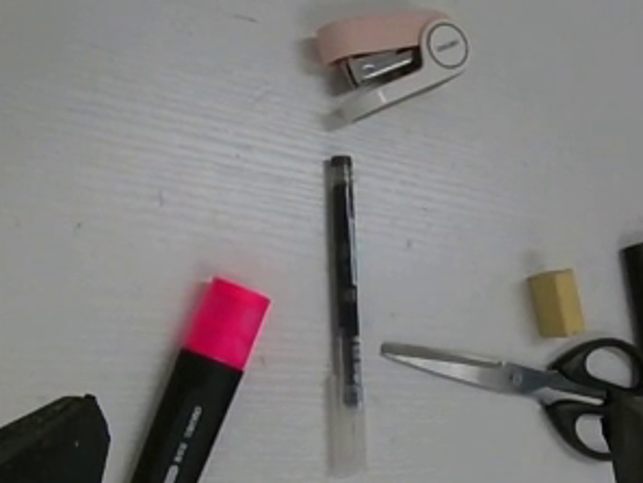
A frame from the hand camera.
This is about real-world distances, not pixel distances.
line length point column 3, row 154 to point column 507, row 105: 9 inches.
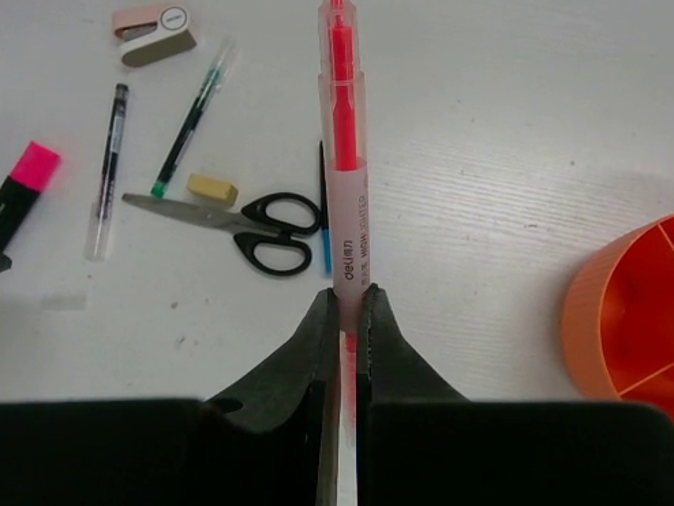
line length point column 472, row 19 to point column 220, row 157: 9 inches.
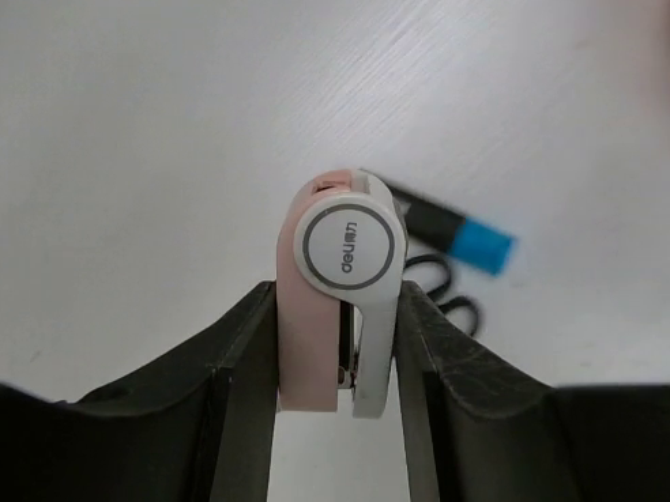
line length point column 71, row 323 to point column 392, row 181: 9 inches.
